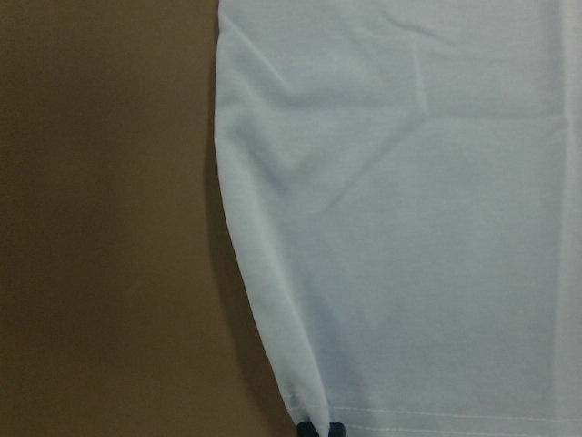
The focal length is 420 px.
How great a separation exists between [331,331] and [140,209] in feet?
0.295

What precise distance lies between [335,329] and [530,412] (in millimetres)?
83

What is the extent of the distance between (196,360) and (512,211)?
0.454 ft

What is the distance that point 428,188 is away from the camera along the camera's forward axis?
16.9 cm

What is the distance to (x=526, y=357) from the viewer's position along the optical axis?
166 millimetres

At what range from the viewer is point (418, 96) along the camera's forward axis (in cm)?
17.1

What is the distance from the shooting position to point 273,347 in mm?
165

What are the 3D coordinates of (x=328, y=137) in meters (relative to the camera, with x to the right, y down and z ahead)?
(0.015, -0.033, 0.170)

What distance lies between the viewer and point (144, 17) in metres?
0.173

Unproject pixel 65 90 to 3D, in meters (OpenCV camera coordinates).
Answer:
(-0.092, -0.053, 0.172)

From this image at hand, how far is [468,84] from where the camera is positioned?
17.2 cm

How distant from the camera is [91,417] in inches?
6.48

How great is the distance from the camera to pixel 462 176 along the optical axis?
17.0 centimetres

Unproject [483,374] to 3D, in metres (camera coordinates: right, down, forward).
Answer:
(0.075, 0.060, 0.166)

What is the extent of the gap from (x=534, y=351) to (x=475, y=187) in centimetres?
6.9

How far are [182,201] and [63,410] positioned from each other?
0.094m

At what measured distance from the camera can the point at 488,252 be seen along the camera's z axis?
16.8 centimetres

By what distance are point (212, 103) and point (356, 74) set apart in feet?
0.195
